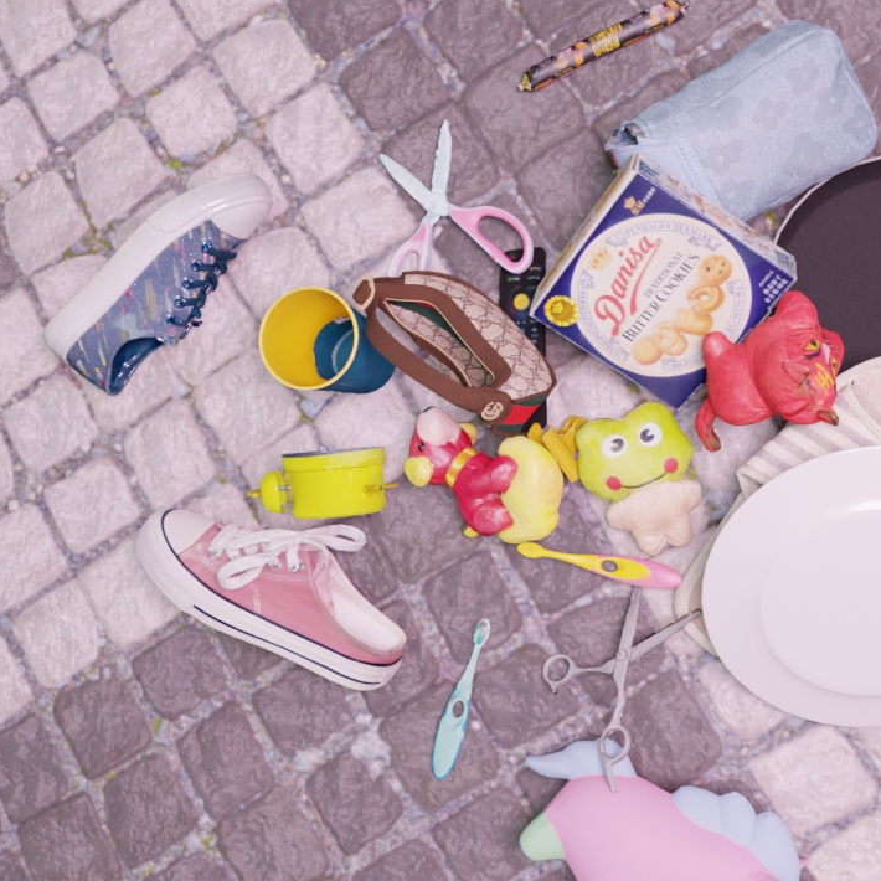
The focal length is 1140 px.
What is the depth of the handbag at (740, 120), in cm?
86.0
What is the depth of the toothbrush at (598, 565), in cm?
89.9
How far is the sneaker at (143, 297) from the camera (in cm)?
95.5
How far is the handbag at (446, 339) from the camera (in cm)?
86.4
